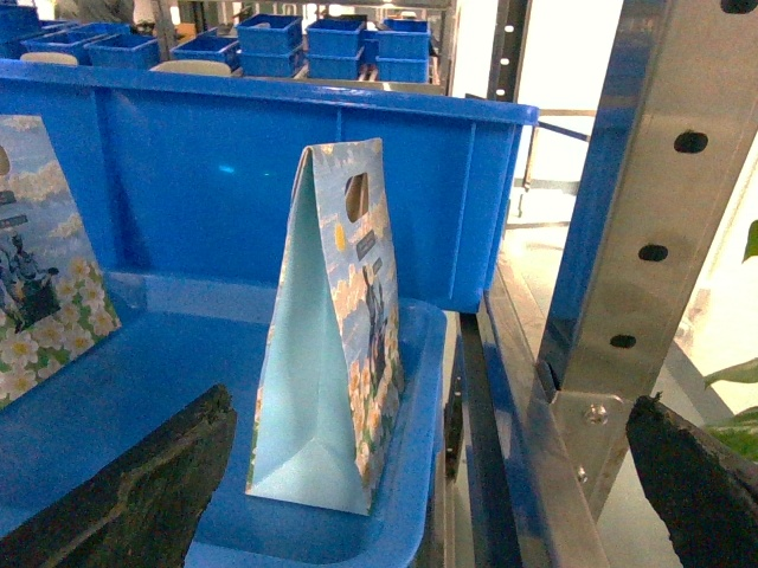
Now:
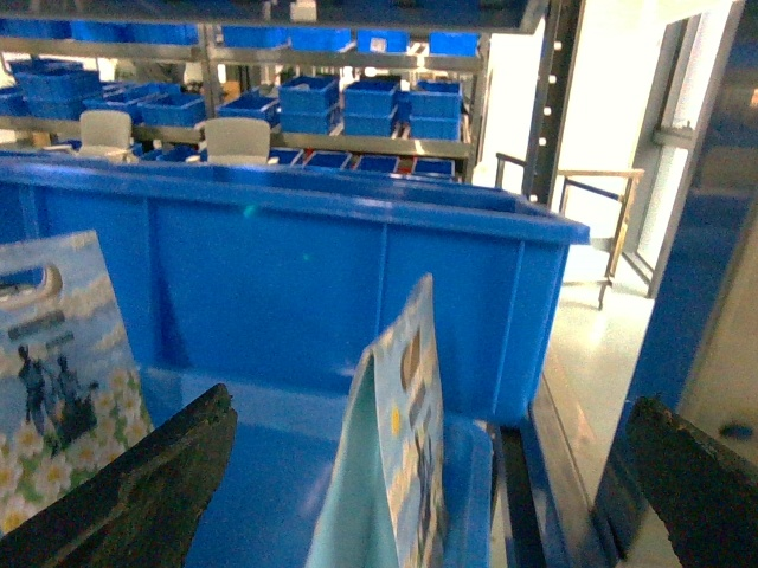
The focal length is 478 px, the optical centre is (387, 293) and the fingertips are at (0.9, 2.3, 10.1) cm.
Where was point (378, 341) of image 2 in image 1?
[317, 145]
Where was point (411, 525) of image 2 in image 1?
[360, 340]
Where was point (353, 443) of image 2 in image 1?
[298, 244]
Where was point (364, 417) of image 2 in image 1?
[306, 218]
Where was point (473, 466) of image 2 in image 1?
[427, 338]
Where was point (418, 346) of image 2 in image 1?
[366, 191]
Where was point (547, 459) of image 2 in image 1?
[499, 330]
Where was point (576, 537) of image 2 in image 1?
[520, 382]
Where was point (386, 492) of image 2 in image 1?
[331, 292]
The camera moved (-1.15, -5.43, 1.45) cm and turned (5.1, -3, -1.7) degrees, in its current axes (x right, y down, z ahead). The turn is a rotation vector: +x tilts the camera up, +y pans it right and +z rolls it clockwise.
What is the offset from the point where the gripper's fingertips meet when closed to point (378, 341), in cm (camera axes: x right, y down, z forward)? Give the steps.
Match in image 1: (317, 145)
Lens distortion: small
Corrected for the turn = (317, 145) rotated by (-5.1, 3, 1.7) degrees = (347, 190)
Shift in y = 190 - 341 = -151 px
Pixels from centre = 190 - 293 = -103 px
Depth = (focal length * move down - pixels from centre * move ahead) / shift = (478 * (-5.43) - (-103) * 1.45) / (-151) = (-2595.54 - (-149.35)) / (-151) = -2446.19 / (-151) = 16.2 cm
Right of the camera = (x - centre x) * depth / focal length = (378 - 387) * 16.2 / 478 = -0.3 cm
Down from the camera = (y - centre y) * depth / focal length = (341 - 293) * 16.2 / 478 = 1.6 cm
Offset = (right, down, depth) - fingertips = (-0.3, 1.6, 16.2) - (0.9, 2.3, 10.1) = (-1.2, -0.7, 6.1) cm
Would closing now pinch that exact spot? no
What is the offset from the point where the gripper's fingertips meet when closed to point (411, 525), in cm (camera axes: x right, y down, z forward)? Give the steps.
Match in image 1: (360, 340)
Lens distortion: small
Corrected for the turn = (360, 340) rotated by (-5.1, 3, 1.7) degrees = (383, 383)
Shift in y = 383 - 525 = -142 px
Pixels from centre = 383 - 293 = 90 px
Depth = (focal length * move down - pixels from centre * move ahead) / shift = (478 * (-5.43) - 90 * 1.45) / (-142) = (-2595.54 - 130.5) / (-142) = -2726.04 / (-142) = 19.2 cm
Right of the camera = (x - centre x) * depth / focal length = (411 - 387) * 19.2 / 478 = 1.0 cm
Down from the camera = (y - centre y) * depth / focal length = (525 - 293) * 19.2 / 478 = 9.3 cm
Offset = (right, down, depth) - fingertips = (1.0, 9.3, 19.2) - (0.9, 2.3, 10.1) = (0.1, 7.0, 9.1) cm
Would closing now pinch that exact spot? no
